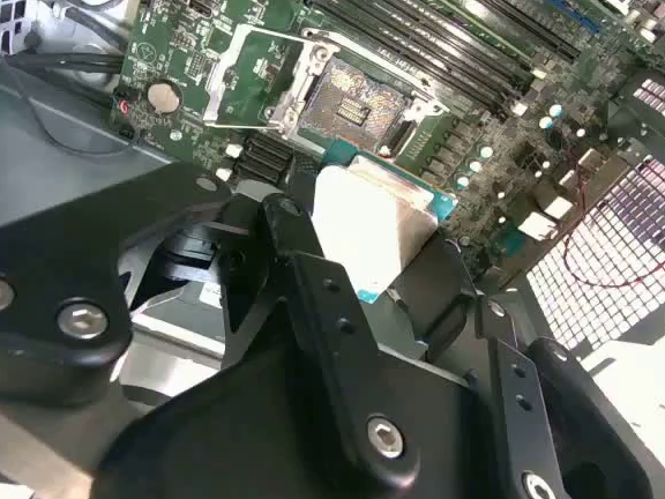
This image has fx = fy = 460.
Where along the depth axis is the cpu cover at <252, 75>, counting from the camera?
around 29.0 centimetres
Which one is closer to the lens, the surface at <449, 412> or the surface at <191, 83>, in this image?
the surface at <449, 412>
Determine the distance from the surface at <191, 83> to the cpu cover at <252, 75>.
around 4.1 centimetres
